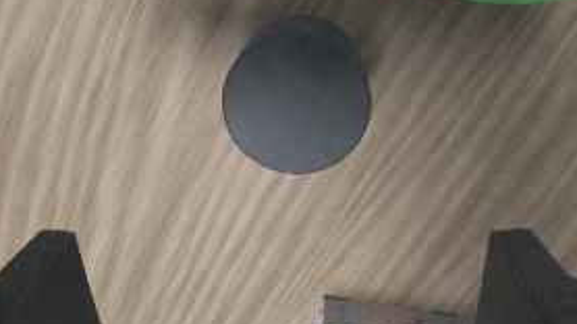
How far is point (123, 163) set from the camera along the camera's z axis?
229 mm

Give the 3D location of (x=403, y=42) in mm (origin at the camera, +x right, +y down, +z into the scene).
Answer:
(43, -45, 202)

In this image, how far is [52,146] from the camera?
228 millimetres

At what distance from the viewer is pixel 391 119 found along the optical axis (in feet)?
0.704

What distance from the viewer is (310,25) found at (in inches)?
7.02

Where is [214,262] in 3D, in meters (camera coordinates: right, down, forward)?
(-0.034, 0.045, 0.247)

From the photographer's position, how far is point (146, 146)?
22.6cm

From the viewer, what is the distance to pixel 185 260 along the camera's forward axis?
24.8cm

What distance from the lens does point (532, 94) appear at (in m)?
0.206

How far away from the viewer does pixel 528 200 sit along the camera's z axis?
226mm
